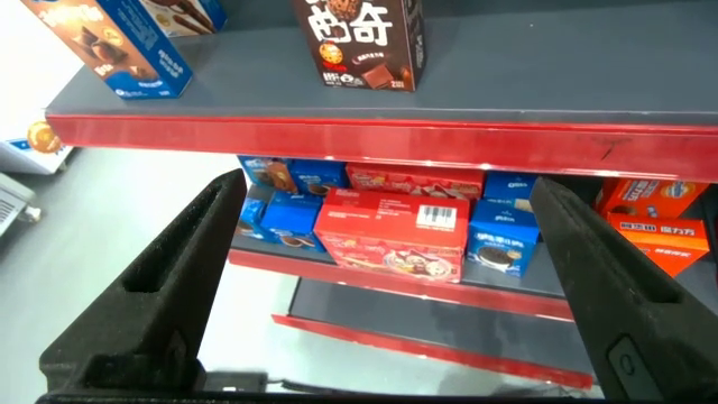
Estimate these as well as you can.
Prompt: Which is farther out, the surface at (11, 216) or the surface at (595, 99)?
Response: The surface at (11, 216).

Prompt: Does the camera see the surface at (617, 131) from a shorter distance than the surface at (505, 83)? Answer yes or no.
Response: Yes.

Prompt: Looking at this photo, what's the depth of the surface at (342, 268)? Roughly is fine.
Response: 719 mm.

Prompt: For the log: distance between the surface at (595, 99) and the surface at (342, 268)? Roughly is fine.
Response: 535 mm.

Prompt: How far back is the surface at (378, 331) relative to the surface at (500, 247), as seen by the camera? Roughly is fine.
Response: 484 mm.

